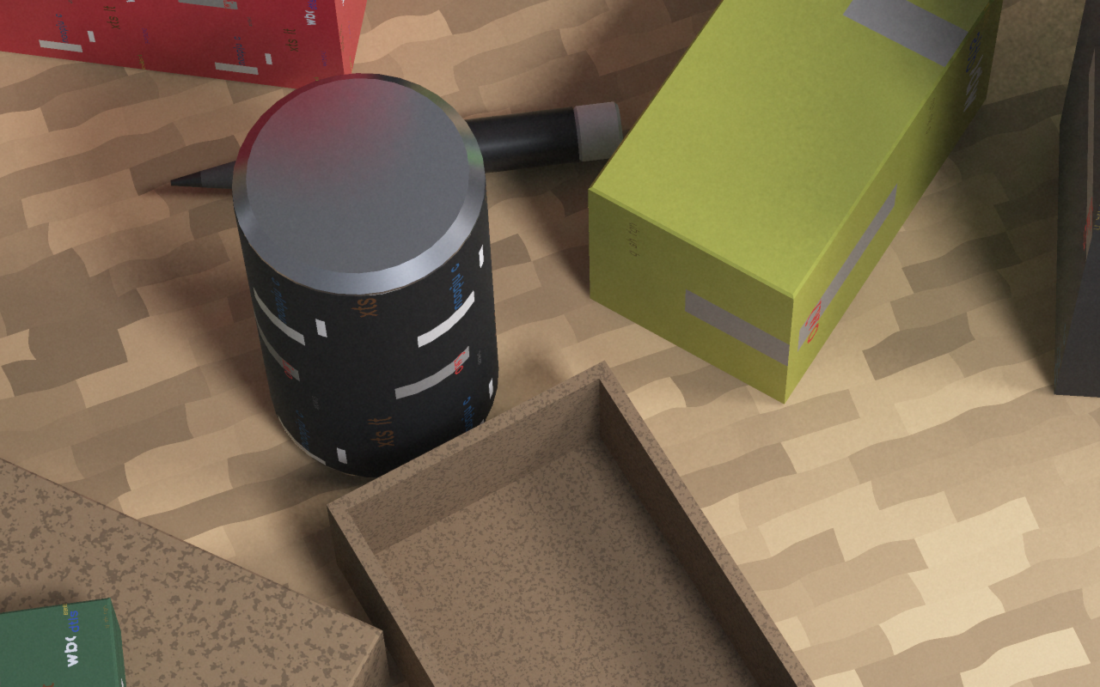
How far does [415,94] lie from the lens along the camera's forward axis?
3.180ft

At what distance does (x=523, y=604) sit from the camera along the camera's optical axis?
1.033 meters

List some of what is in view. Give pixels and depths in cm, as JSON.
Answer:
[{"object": "box", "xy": [782, 172], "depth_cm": 101.9}]

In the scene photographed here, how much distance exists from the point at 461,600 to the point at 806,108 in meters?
0.168

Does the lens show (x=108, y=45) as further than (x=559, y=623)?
Yes

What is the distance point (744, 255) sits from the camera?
39.69 inches

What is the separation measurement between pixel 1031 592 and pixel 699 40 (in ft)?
0.592

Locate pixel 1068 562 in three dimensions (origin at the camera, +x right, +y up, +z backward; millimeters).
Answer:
(146, -62, -1038)

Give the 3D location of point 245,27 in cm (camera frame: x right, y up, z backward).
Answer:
(-8.9, 9.3, -108.4)

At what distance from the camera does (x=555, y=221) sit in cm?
109.0

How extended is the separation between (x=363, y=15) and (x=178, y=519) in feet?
0.567

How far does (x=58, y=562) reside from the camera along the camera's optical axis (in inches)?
39.49

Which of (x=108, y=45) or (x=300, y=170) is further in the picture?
(x=108, y=45)

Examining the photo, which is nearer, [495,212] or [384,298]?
[384,298]

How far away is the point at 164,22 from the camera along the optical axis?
108.9cm

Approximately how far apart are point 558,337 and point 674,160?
3.06 inches

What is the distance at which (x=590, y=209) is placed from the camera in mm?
1029

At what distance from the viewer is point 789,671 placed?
3.221 ft
